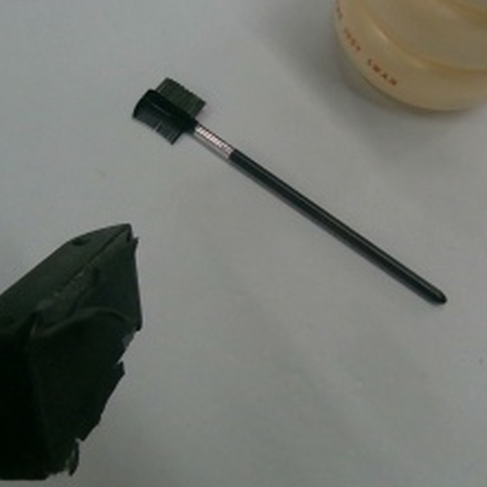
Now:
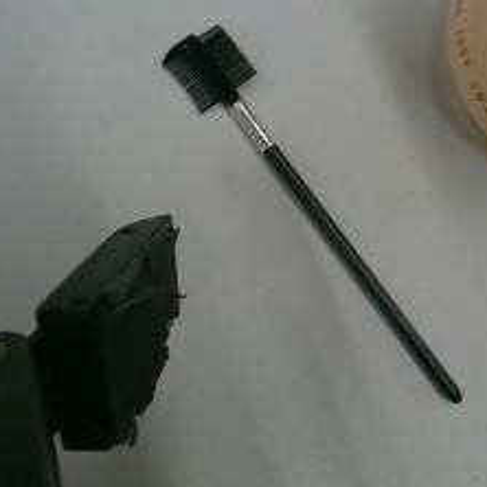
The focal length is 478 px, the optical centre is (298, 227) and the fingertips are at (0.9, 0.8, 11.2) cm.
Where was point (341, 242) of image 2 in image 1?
[311, 207]
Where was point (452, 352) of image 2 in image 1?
[427, 266]
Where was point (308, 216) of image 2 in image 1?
[278, 195]
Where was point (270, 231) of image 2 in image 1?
[252, 214]
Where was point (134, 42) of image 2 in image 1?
[107, 108]
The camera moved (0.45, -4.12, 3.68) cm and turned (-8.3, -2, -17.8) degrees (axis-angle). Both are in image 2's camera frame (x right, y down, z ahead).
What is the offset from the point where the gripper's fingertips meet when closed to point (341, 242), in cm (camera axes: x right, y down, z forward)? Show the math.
In image 1: (311, 207)
Lens distortion: small
Corrected for the turn = (311, 207) rotated by (8.3, 2, 17.8) degrees = (344, 145)
Shift in y = 145 − 242 = -97 px
Pixels from centre = 145 − 227 = -82 px
Depth = (focal length × move down − pixels from centre × move ahead) ÷ shift = (478 × (-4.12) − (-82) × 3.68) ÷ (-97) = (-1969.36 − (-301.76)) ÷ (-97) = -1667.6 ÷ (-97) = 17.2 cm
Right of the camera = (x − centre x) × depth ÷ focal length = (341 − 298) × 17.2 ÷ 478 = 1.5 cm
Down from the camera = (y − centre y) × depth ÷ focal length = (242 − 227) × 17.2 ÷ 478 = 0.5 cm
From the fingertips = (right, down, depth) − fingertips = (1.5, 0.5, 17.2) − (0.9, 0.8, 11.2) = (0.6, -0.3, 6.0) cm
Between the fingers? no
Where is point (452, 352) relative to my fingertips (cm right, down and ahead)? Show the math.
In image 1: (427, 266)
Lens distortion: small
Corrected for the turn = (427, 266) rotated by (8.3, 2, 17.8) degrees = (436, 238)
Shift in y = 238 − 352 = -114 px
Pixels from centre = 238 − 227 = 11 px
Depth = (focal length × move down − pixels from centre × move ahead) ÷ shift = (478 × (-4.12) − 11 × 3.68) ÷ (-114) = (-1969.36 − 40.48) ÷ (-114) = -2009.84 ÷ (-114) = 17.6 cm
Right of the camera = (x − centre x) × depth ÷ focal length = (452 − 298) × 17.6 ÷ 478 = 5.7 cm
Down from the camera = (y − centre y) × depth ÷ focal length = (352 − 227) × 17.6 ÷ 478 = 4.6 cm
From the fingertips = (right, down, depth) − fingertips = (5.7, 4.6, 17.6) − (0.9, 0.8, 11.2) = (4.8, 3.8, 6.4) cm
Between the fingers? no
